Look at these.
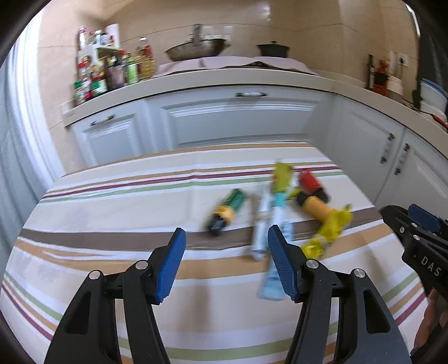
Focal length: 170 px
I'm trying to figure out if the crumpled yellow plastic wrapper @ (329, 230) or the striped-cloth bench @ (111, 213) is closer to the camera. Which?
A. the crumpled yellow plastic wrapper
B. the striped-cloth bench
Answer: A
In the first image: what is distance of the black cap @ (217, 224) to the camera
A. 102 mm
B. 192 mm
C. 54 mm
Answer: B
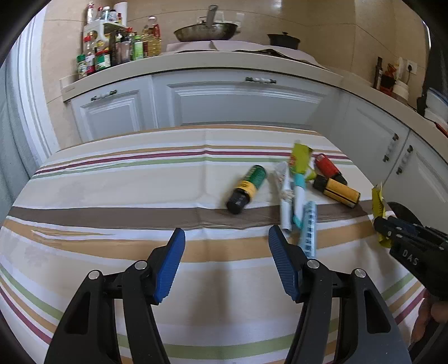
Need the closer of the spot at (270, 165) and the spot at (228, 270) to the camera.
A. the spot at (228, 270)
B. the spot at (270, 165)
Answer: A
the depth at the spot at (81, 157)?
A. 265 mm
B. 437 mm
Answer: A
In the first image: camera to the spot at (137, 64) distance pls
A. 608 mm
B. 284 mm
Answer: A
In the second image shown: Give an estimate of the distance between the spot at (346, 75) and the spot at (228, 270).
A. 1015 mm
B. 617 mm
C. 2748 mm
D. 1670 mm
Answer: A
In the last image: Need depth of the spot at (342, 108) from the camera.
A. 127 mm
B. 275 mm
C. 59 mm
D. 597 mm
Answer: D
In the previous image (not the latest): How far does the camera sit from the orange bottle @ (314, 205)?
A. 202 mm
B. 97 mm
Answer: A
